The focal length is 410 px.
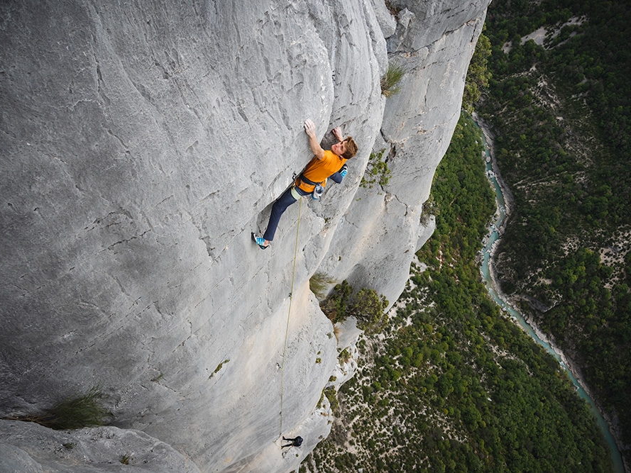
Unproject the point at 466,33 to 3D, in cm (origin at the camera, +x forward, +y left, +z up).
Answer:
(1053, -397, 532)

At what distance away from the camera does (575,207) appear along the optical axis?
32.0 m

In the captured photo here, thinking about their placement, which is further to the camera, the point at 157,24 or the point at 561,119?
the point at 561,119

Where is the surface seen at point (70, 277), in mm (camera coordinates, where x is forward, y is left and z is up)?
(4856, 2874, -484)

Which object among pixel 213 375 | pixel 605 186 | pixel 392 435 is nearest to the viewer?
pixel 213 375

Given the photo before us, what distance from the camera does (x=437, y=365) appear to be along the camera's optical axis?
72.8 feet

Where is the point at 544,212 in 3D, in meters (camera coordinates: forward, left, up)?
(32.56, -18.70, 1.97)

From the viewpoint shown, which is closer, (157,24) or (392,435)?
(157,24)

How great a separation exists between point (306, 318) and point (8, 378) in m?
7.19

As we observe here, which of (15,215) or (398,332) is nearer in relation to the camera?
(15,215)

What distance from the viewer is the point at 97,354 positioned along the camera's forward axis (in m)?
5.67

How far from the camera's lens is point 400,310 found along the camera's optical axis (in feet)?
75.5

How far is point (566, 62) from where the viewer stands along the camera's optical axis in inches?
1426

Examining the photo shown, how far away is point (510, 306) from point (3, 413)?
33145mm

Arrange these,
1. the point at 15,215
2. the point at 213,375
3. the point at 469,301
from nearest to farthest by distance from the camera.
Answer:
the point at 15,215 → the point at 213,375 → the point at 469,301

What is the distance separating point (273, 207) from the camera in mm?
7255

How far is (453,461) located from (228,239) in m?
18.6

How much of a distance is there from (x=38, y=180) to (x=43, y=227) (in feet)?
1.77

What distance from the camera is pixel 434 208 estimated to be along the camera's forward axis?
18.8 meters

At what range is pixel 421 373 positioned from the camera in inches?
845

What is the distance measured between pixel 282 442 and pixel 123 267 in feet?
31.0

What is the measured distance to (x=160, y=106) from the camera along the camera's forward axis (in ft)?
15.4

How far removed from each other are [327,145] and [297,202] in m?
1.34
